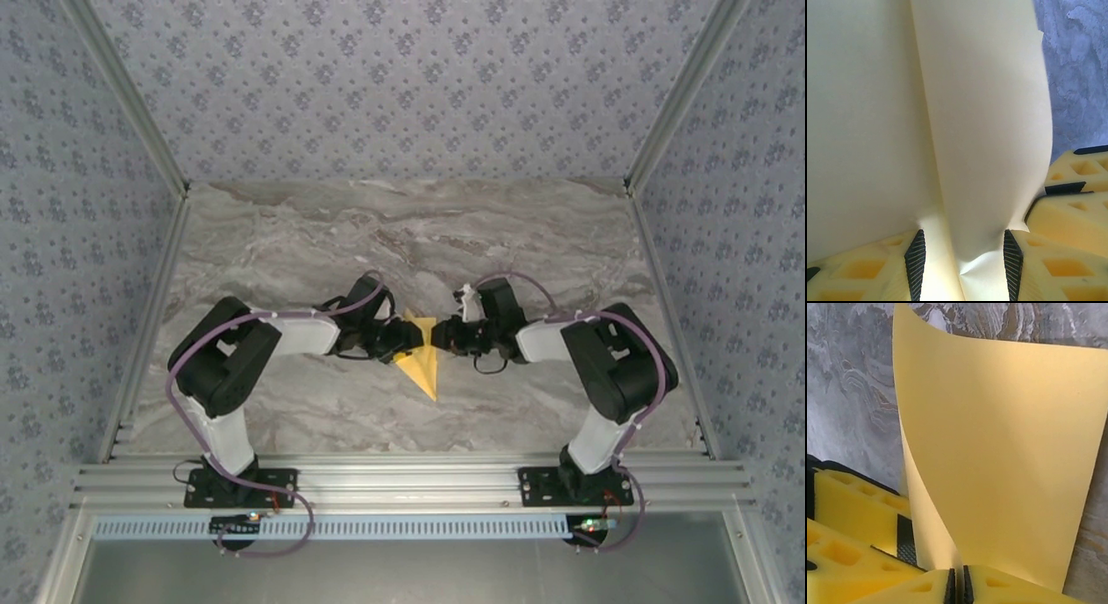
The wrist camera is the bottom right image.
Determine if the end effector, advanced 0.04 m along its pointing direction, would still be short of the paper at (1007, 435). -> No.
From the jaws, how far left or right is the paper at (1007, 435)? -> Right 15 mm.
